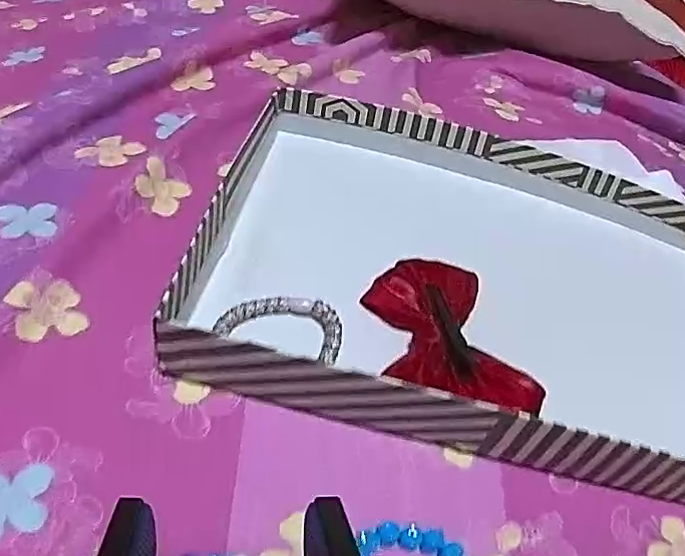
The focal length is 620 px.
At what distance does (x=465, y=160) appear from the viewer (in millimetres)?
418

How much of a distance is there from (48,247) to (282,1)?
1.436 ft

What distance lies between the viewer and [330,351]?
0.928 ft

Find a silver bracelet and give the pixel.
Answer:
(283, 323)

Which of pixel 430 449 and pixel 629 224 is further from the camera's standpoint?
pixel 629 224

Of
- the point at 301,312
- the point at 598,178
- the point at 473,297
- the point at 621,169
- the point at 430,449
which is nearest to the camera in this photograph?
the point at 430,449

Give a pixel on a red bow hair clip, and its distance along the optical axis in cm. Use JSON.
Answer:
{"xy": [443, 328], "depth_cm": 29.0}

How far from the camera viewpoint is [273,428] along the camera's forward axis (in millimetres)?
257

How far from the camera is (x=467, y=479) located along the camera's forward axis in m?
0.26

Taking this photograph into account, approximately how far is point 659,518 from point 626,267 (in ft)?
0.60

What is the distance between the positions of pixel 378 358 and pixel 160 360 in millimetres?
103

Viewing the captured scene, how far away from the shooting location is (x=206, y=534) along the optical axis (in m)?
0.22

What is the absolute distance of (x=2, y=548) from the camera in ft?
0.63

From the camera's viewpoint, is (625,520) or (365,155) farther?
(365,155)

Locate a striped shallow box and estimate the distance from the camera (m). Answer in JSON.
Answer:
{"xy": [443, 410], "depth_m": 0.243}

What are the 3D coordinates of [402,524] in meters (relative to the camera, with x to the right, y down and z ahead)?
(0.027, 0.098, 0.235)

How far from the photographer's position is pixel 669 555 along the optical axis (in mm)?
244

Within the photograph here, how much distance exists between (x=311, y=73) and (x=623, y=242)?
271 millimetres

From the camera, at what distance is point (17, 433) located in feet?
0.75

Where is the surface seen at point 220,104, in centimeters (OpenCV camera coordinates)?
(-8.2, -12.4, 41.7)
